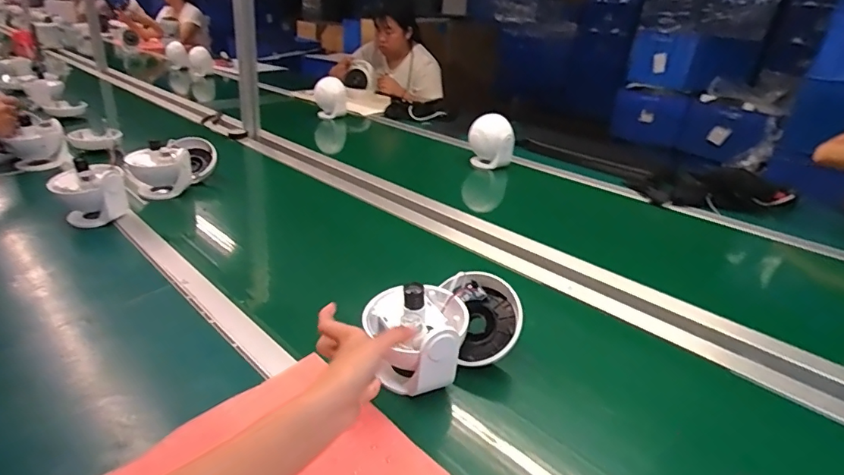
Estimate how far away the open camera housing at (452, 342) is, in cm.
55.9
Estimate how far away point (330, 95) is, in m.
1.607
